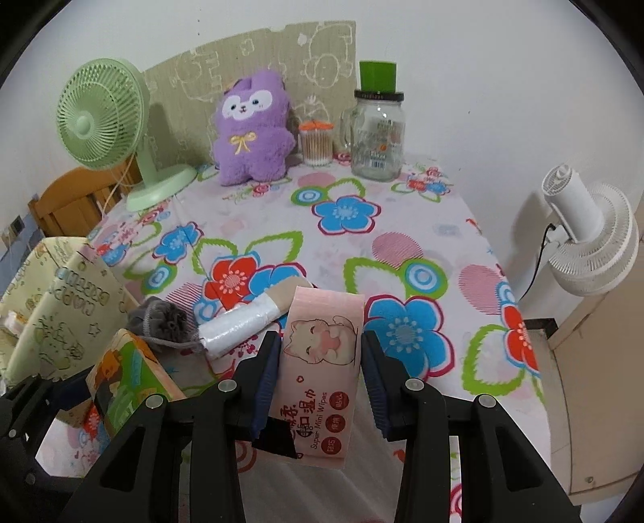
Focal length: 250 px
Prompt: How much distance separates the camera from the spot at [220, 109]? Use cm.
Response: 33.8

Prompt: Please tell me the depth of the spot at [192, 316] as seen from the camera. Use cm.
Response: 20.1

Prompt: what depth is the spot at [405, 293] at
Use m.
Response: 0.206

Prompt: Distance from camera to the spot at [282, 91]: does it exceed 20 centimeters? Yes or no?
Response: Yes.

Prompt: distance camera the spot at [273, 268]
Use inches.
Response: 9.3

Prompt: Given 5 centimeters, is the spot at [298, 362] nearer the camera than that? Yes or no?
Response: No.

